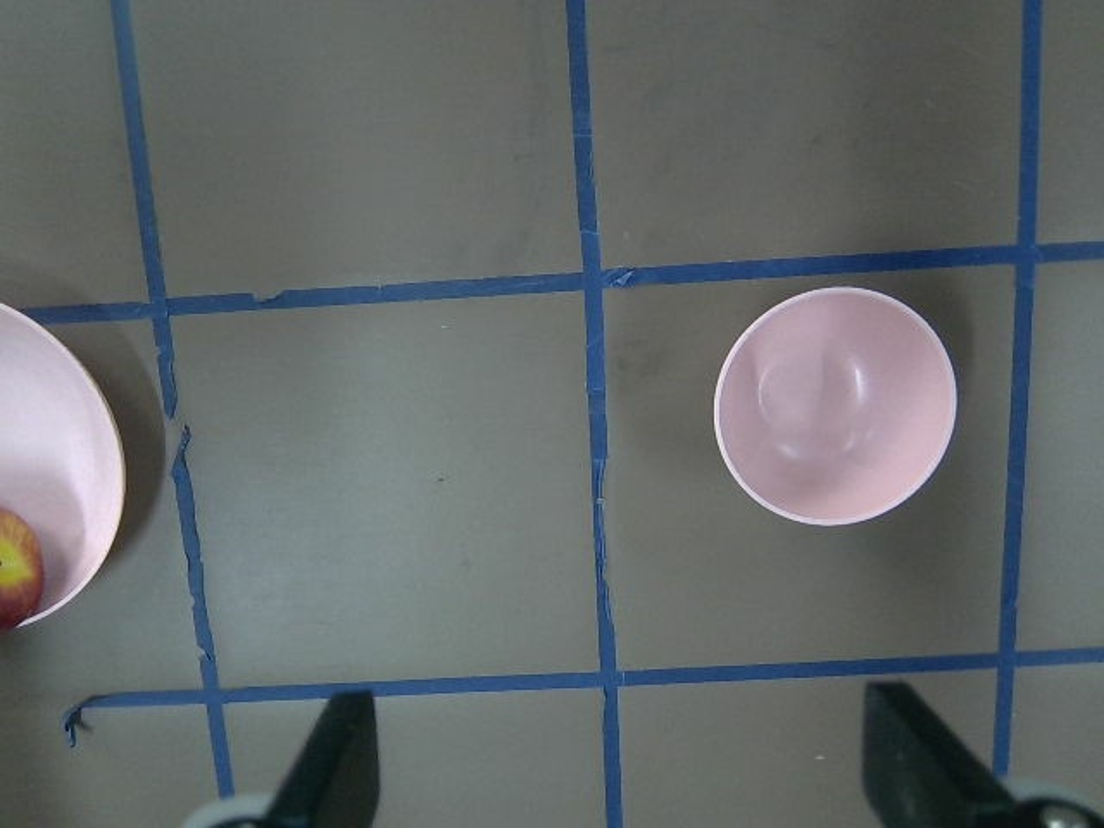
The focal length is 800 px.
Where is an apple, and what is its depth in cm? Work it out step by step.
Location: (21, 556)
Opposite edges: (22, 521), (22, 621)
Apparent size = 621 - 521 = 100 px
Actual size ≈ 5.8 cm
Distance from the camera = focal length * actual size / apparent size = 800 * 5.8 / 100 = 46.4 cm
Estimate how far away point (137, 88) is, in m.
0.43
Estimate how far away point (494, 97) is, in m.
0.43
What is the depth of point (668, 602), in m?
0.48
